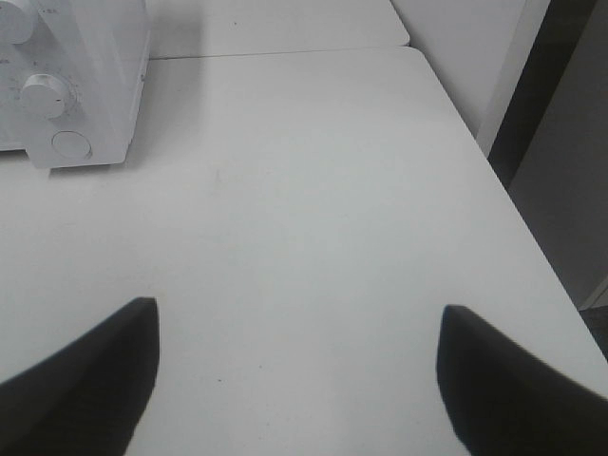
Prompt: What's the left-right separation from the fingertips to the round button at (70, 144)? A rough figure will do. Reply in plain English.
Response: Should be 23cm left.

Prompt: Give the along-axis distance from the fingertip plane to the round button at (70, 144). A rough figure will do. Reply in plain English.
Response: Estimated 38cm.

